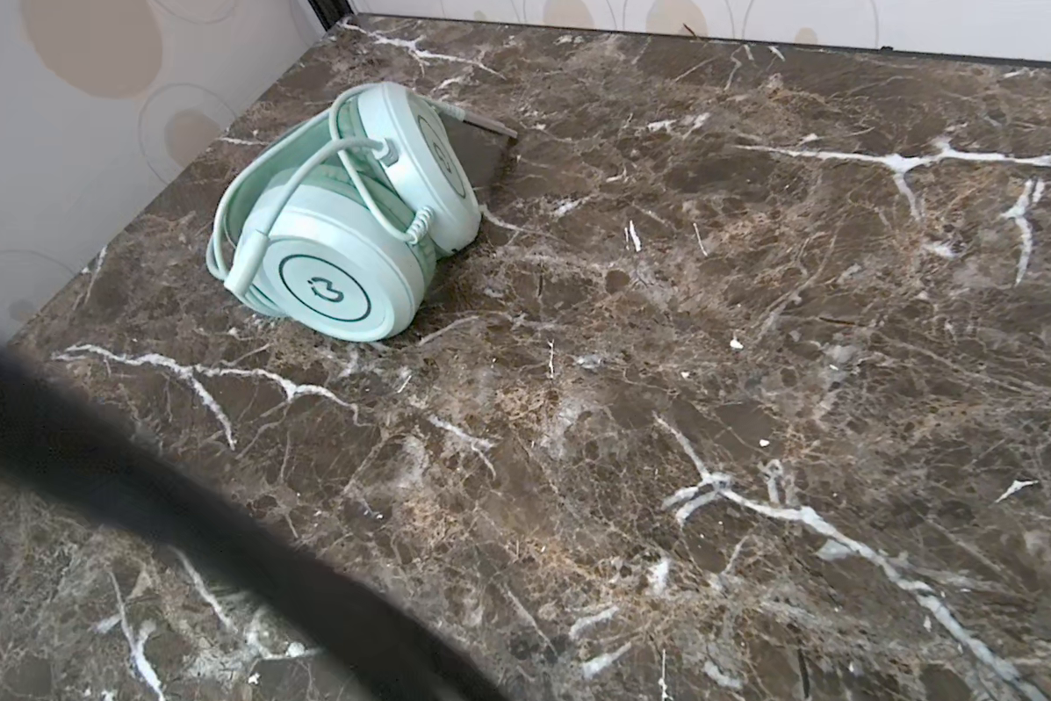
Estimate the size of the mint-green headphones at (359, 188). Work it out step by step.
Physical span ~ 14.3 cm
Edge pixels: (304, 324), (402, 86)
Span in the image = sqrt((402 - 304)**2 + (324 - 86)**2) = 257 px
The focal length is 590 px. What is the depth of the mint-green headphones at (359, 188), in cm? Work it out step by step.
Depth = focal length * physical span / span in the image = 590 * 14.3 / 257 = 32.8 cm
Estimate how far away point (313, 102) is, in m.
0.571
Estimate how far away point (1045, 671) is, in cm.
21.3
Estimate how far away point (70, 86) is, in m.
0.532
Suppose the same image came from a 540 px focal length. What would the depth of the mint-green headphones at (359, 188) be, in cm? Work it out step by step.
Depth = focal length * physical span / span in the image = 540 * 14.3 / 257 = 30.0 cm
